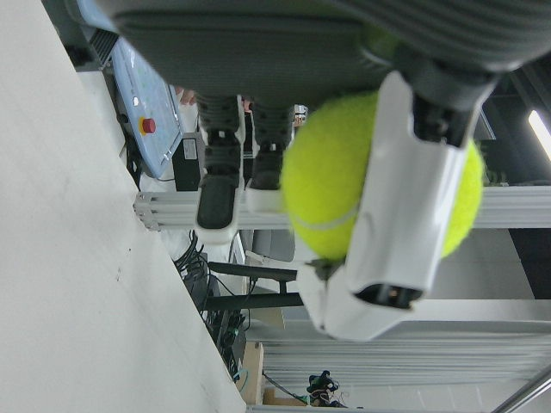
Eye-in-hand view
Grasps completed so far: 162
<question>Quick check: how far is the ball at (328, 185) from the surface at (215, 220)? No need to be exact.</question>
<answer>9 centimetres.</answer>
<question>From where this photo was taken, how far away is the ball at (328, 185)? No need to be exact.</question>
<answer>10 centimetres.</answer>
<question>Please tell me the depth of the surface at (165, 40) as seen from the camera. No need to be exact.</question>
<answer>8 centimetres.</answer>
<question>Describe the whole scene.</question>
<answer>A close-up wrist view shows a robotic hand gripping a fuzzy tennis ball, with a plain white surface along the left side. Behind it are metal framing, tangled dark cables and a light blue panel with a red button. The view is tilted, and a bright ceiling light shows at the right.</answer>
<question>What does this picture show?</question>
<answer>A robotic hand with black and white fingers is holding a yellow-green tennis ball above a white surface in a cluttered indoor workspace.</answer>
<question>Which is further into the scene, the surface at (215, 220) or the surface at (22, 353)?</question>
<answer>The surface at (22, 353).</answer>
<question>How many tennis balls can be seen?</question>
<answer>There is one tennis ball.</answer>
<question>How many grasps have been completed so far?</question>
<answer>162 grasps have been completed so far.</answer>
